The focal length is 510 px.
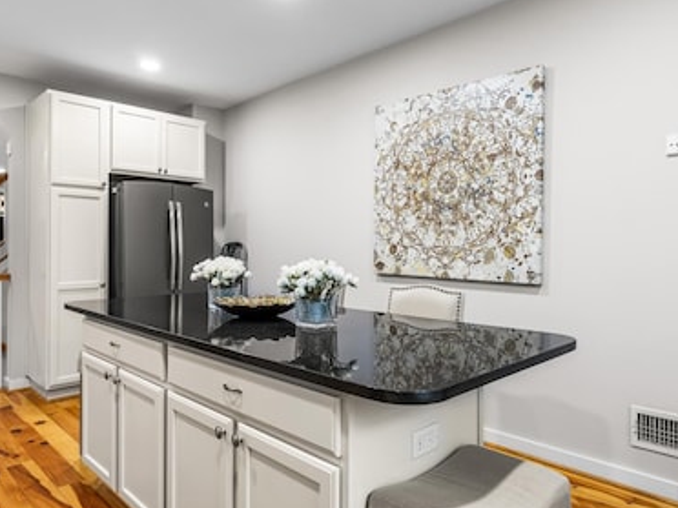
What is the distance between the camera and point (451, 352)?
56.6 inches

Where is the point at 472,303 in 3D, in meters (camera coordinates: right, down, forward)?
(0.78, 0.28, 2.98)

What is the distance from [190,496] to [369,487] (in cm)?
73

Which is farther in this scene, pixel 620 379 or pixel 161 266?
pixel 161 266

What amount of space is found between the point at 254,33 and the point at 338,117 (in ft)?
2.88

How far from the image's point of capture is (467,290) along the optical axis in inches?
118

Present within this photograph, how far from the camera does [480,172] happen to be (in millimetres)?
2889

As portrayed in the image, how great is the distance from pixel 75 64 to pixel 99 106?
1.06 feet

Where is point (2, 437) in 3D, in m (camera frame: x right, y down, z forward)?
(-1.97, 1.08, 2.96)

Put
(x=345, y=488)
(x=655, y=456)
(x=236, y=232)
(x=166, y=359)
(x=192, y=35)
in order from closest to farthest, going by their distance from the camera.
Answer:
1. (x=345, y=488)
2. (x=166, y=359)
3. (x=655, y=456)
4. (x=192, y=35)
5. (x=236, y=232)

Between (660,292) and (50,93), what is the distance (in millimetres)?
3973

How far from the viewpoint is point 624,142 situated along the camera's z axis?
242 cm

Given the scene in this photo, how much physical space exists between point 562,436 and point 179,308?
2.02m

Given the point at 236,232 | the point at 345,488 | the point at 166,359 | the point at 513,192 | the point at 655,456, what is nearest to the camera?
the point at 345,488

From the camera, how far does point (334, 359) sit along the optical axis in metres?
1.32

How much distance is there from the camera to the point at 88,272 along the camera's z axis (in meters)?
3.82

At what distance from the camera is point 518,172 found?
2736 millimetres

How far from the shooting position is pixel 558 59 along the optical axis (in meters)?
2.63

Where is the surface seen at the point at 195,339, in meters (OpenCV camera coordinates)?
(-0.44, 0.26, 1.54)

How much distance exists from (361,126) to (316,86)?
66 cm

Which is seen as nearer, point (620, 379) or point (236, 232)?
point (620, 379)

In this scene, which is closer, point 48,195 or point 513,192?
point 513,192

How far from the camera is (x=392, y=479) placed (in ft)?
4.23
